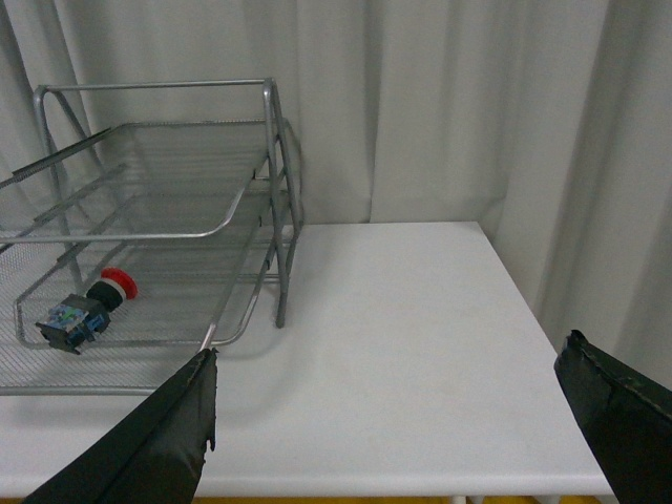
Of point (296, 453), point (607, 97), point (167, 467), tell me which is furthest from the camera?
point (607, 97)

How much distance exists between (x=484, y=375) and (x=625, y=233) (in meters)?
0.408

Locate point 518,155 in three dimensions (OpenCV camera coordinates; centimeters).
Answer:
(29.2, -16.3, 67.0)

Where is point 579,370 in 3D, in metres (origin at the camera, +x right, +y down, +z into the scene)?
(0.053, 0.025, 0.091)

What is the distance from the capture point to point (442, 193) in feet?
2.374

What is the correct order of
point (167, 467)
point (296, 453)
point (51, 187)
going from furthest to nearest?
point (51, 187)
point (296, 453)
point (167, 467)

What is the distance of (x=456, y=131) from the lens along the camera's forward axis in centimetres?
66.1

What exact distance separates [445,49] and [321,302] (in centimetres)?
40.3

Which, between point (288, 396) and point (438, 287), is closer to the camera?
point (288, 396)

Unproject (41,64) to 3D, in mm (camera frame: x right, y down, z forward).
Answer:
(-426, -278, 597)

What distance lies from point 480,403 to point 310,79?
1.563ft

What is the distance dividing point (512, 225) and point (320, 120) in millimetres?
373

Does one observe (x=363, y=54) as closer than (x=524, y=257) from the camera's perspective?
Yes

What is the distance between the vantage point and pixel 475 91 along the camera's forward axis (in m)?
0.629

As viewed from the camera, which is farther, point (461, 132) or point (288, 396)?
point (461, 132)

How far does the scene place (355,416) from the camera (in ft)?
1.323

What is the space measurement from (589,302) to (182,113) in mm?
762

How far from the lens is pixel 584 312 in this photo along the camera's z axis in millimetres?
758

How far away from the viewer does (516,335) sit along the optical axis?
0.500m

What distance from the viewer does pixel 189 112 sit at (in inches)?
25.26

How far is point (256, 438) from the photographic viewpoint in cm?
38.4

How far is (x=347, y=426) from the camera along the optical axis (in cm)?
39.3

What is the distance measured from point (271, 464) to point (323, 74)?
1.655ft
